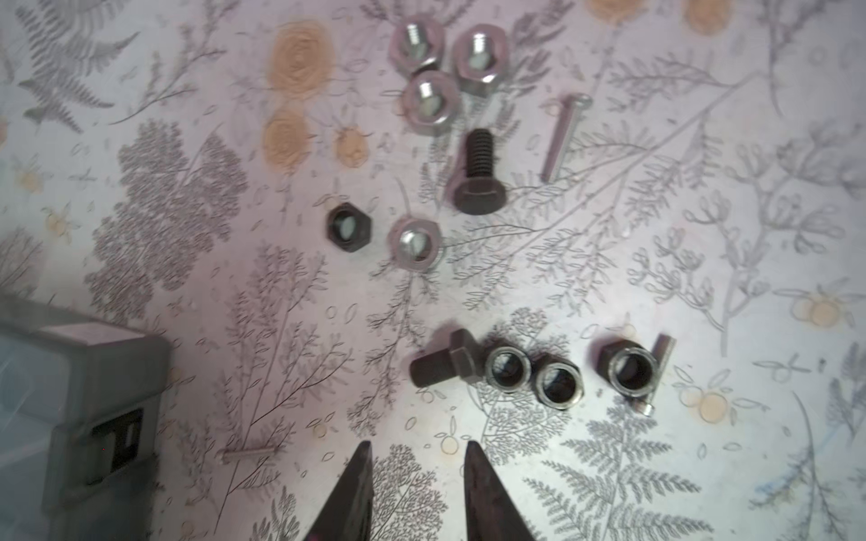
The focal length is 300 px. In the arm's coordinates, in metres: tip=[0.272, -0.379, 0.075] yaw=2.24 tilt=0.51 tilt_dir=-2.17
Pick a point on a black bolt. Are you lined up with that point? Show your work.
Black bolt: pixel (445, 365)
Where the gripper would land: (444, 386)
Error right in the picture ≈ 0.002 m
Error up in the picture ≈ 0.014 m
Picture right, in the arm's axes = (cos(yaw), sin(yaw)) = (cos(2.24), sin(2.24)) = (-0.620, 0.784)
Picture up, in the arm's axes = (-sin(yaw), cos(yaw)) = (-0.784, -0.620)
Move = error right · picture right + error up · picture up = 0.002 · (-0.620, 0.784) + 0.014 · (-0.784, -0.620) = (-0.012, -0.007) m
New position = tip + move = (0.272, -0.379) + (-0.012, -0.007) = (0.260, -0.386) m
Length of the move = √((-0.012)² + (-0.007)²) = 0.014 m
Lined up (within 0.02 m)? 0.014 < 0.02, so yes
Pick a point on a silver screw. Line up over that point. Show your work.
Silver screw: pixel (562, 138)
Where the gripper would land: (444, 386)
Error right in the picture ≈ 0.057 m
Error up in the picture ≈ 0.113 m
Picture right, in the arm's axes = (cos(yaw), sin(yaw)) = (cos(2.24), sin(2.24)) = (-0.620, 0.784)
Picture up, in the arm's axes = (-sin(yaw), cos(yaw)) = (-0.784, -0.620)
Move = error right · picture right + error up · picture up = 0.057 · (-0.620, 0.784) + 0.113 · (-0.784, -0.620) = (-0.124, -0.025) m
New position = tip + move = (0.272, -0.379) + (-0.124, -0.025) = (0.148, -0.404) m
Length of the move = √((-0.124)² + (-0.025)²) = 0.126 m
Lined up before the move (within 0.02 m)? 0.126 ≥ 0.02, so no
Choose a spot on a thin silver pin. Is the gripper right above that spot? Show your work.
Thin silver pin: pixel (246, 453)
Where the gripper would land: (444, 386)
Error right in the picture ≈ -0.113 m
Error up in the picture ≈ -0.040 m
Picture right, in the arm's axes = (cos(yaw), sin(yaw)) = (cos(2.24), sin(2.24)) = (-0.620, 0.784)
Picture up, in the arm's axes = (-sin(yaw), cos(yaw)) = (-0.784, -0.620)
Move = error right · picture right + error up · picture up = -0.113 · (-0.620, 0.784) + (-0.040) · (-0.784, -0.620) = (0.101, -0.064) m
New position = tip + move = (0.272, -0.379) + (0.101, -0.064) = (0.373, -0.443) m
Length of the move = √(0.101² + (-0.064)²) = 0.120 m
Lined up (within 0.02 m)? 0.120 ≥ 0.02, so no
